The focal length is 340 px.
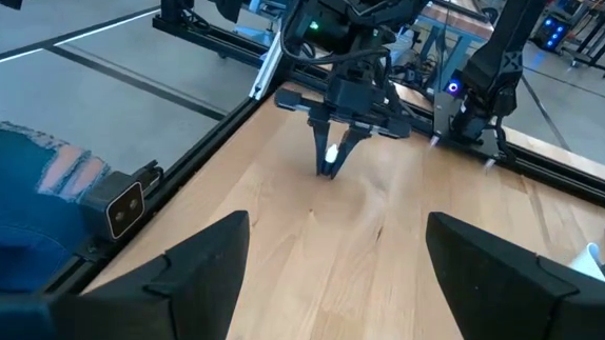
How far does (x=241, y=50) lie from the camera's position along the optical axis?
0.67 metres

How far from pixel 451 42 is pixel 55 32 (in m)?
2.72

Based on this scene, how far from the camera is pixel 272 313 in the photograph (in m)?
0.31

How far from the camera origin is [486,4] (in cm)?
198.5

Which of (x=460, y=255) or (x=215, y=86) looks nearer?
(x=460, y=255)

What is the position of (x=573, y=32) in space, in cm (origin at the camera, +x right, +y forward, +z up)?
(408.5, 501.2, 207.5)

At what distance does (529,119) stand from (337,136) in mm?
3332

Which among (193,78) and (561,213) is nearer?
(561,213)

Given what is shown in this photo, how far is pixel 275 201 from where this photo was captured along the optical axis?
0.42 metres

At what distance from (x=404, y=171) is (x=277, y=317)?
31.5 cm

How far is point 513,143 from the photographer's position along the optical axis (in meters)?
0.67

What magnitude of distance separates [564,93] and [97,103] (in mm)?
4669

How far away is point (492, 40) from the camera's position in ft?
1.72

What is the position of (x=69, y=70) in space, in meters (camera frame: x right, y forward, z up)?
(-1.319, 1.944, 0.566)

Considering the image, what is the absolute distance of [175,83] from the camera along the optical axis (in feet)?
6.91

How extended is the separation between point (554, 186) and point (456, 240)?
0.67 meters

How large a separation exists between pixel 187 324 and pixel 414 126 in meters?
0.62

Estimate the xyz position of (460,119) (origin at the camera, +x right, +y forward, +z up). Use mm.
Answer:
(285, 610, 91)

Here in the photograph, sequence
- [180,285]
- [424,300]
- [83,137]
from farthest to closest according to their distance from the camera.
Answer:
[83,137], [424,300], [180,285]

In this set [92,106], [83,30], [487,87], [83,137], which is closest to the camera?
[487,87]

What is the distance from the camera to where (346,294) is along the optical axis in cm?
34.5

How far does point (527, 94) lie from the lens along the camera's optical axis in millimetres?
3604

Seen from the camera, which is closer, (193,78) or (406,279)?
(406,279)
